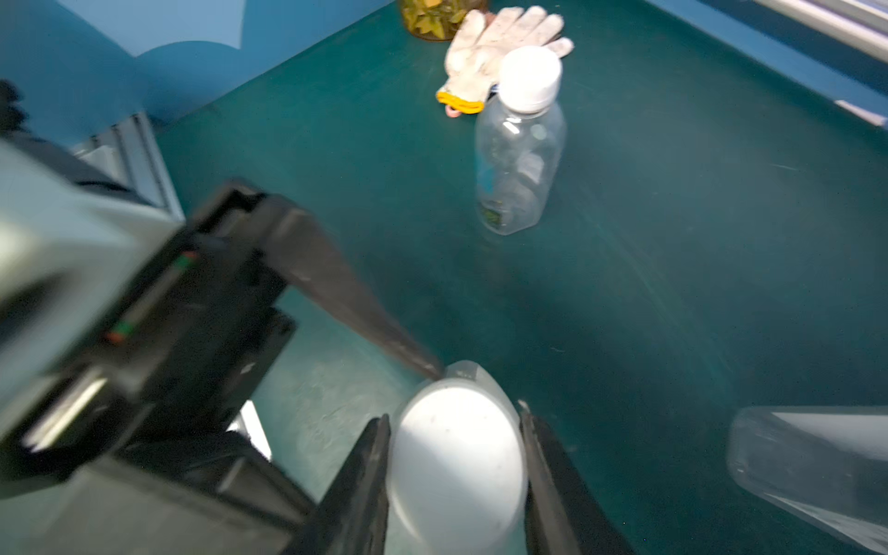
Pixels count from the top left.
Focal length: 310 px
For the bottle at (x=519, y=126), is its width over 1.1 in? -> yes
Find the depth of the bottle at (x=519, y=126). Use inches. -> 8.7
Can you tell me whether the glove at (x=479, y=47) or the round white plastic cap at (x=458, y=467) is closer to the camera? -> round white plastic cap
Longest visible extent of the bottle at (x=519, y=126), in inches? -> 6.1
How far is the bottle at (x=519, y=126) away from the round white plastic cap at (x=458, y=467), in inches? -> 8.0
